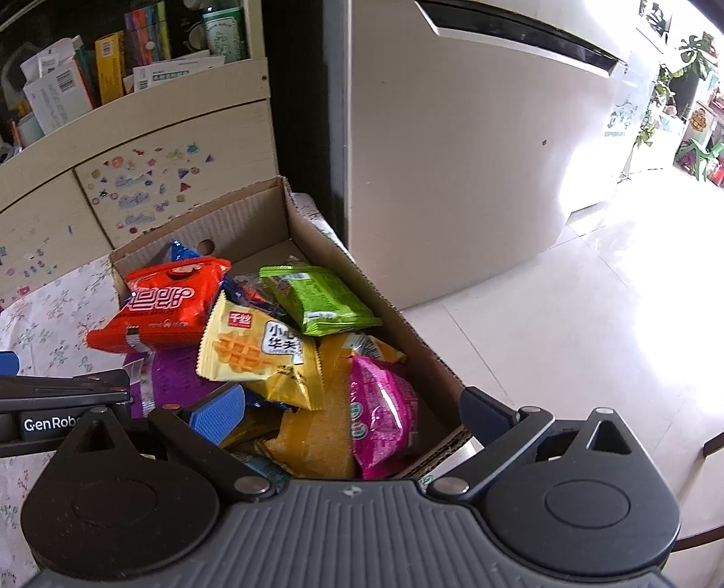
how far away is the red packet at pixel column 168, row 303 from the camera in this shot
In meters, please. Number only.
0.193
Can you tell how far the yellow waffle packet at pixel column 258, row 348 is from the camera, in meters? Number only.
0.199
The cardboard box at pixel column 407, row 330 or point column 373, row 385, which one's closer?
point column 373, row 385
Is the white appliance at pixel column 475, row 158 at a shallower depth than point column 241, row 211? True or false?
false
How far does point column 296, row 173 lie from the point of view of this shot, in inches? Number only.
22.0
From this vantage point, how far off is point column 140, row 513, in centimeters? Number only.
4.2
